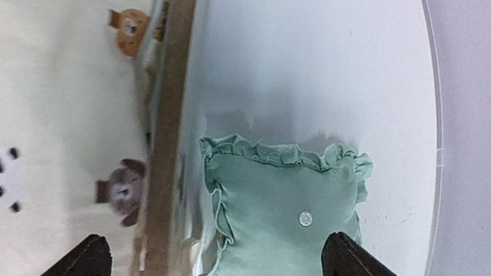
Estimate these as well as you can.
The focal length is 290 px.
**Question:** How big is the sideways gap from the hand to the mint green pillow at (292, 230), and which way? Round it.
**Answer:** 6 cm to the right.

